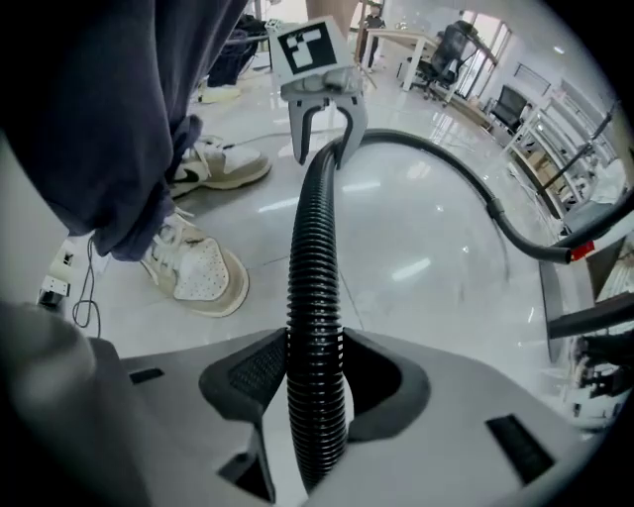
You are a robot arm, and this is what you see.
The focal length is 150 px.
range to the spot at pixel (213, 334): 16.3cm
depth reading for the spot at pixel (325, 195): 12.0cm
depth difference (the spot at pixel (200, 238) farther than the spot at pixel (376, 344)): 7.9cm
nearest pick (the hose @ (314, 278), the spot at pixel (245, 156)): the hose @ (314, 278)
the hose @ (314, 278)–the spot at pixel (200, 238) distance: 15.5cm
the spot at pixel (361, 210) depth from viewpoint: 23.5cm
